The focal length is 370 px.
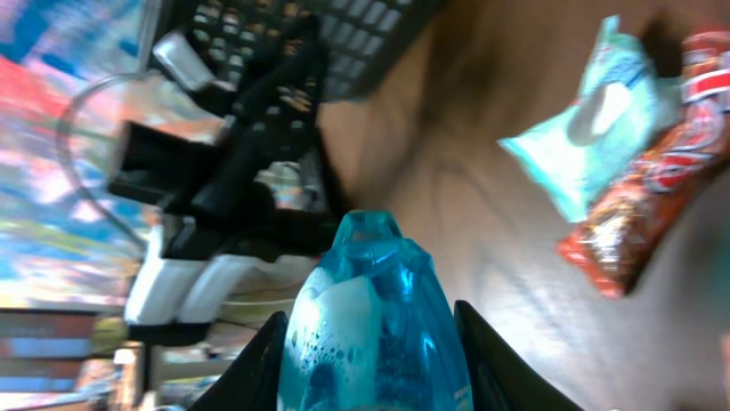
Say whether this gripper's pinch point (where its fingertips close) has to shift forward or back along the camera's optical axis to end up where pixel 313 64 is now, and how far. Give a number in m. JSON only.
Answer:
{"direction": "forward", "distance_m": 0.183}

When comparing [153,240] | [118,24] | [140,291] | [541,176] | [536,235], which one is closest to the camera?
[541,176]

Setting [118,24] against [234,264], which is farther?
[118,24]

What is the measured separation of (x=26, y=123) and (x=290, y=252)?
2.897 feet

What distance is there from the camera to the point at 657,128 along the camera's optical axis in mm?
229

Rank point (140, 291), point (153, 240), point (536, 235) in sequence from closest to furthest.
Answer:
point (536, 235) < point (153, 240) < point (140, 291)

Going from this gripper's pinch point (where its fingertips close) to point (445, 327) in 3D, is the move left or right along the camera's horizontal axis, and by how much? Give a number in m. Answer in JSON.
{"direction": "right", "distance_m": 0.018}

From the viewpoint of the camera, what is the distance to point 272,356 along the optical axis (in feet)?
0.230

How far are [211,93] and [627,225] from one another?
327mm

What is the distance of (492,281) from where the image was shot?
0.329m

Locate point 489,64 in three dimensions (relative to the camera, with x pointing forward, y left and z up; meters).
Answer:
(0.366, -0.128, 0.138)

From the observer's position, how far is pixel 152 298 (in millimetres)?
460

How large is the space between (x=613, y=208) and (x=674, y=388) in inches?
4.45

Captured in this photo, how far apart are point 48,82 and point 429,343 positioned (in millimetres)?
1095

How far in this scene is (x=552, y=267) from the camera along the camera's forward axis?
0.289 m

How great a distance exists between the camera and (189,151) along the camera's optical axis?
1.132 ft

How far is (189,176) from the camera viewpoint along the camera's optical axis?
34.9 cm

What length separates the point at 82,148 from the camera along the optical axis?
1.004 meters

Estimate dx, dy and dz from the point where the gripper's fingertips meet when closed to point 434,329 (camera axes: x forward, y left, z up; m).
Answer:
(-0.020, -0.015, 0.010)

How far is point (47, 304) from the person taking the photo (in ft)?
5.255

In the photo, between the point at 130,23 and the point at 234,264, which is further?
the point at 130,23

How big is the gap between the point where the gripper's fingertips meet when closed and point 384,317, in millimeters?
26

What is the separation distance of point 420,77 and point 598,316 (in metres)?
0.312

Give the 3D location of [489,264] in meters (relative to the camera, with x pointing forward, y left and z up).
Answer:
(0.333, -0.116, -0.054)

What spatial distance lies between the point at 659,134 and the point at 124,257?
1.687 m

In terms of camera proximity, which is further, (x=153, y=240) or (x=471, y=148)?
(x=153, y=240)

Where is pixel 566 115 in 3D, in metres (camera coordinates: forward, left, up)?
(0.265, -0.147, 0.063)
